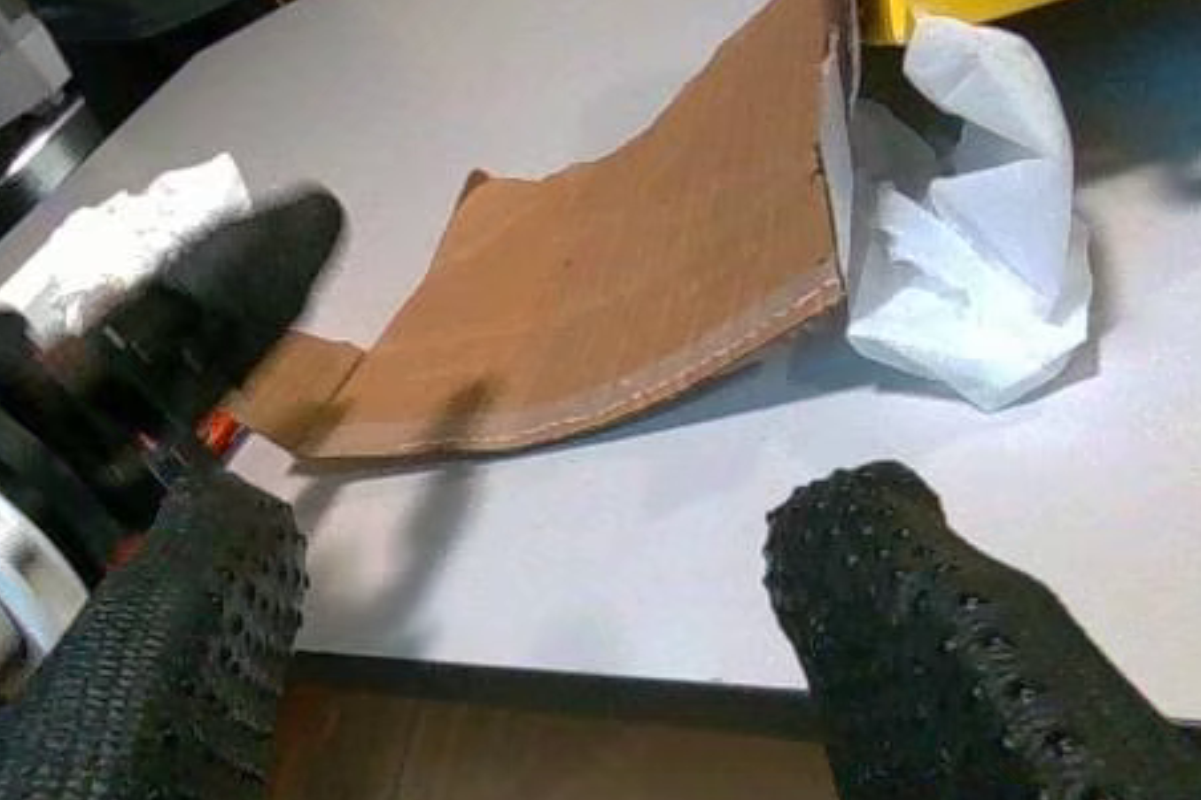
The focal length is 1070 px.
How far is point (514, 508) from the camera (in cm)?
24.5
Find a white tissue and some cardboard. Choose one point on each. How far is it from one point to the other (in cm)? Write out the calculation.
White tissue: pixel (973, 283), depth ≈ 19.9 cm
Cardboard: pixel (588, 291), depth ≈ 28.7 cm
Difference in the image plane ≈ 6.2 cm
Depth difference = 28.7 − 19.9 = 8.8 cm
Straight-line distance = √(difference in the image plane² + depth difference²) = √(6.2² + 8.8²) = 10.8 cm
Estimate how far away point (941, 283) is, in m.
0.202
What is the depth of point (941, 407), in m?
0.195
